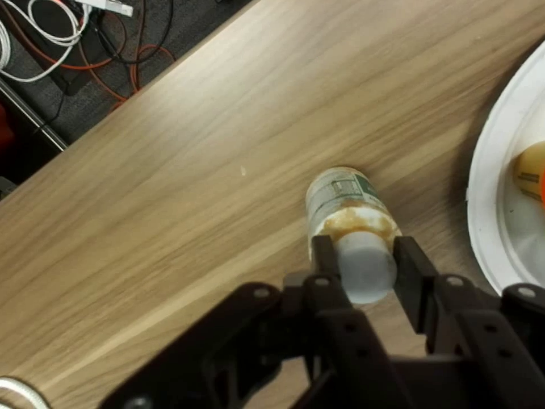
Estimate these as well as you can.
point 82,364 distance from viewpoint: 33 cm.
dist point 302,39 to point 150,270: 18 cm.
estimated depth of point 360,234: 16 cm.
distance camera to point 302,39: 23 cm.
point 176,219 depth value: 28 cm.
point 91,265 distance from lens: 30 cm.
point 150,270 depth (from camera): 29 cm.
